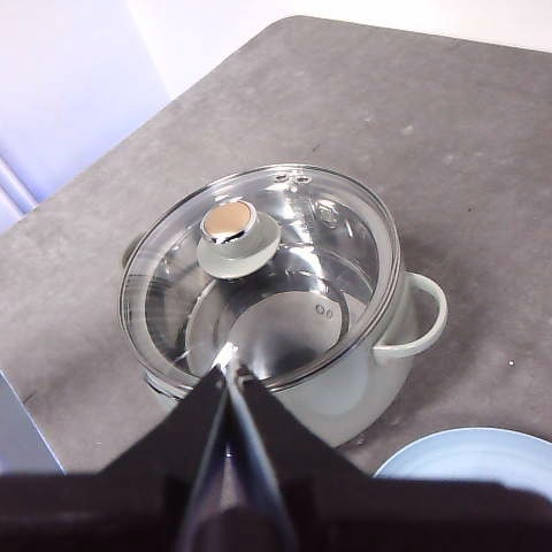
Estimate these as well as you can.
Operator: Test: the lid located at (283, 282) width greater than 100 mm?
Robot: yes
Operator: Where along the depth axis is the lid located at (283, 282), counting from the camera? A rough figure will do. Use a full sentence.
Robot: The range from the camera to the lid located at (283, 282) is 543 mm.
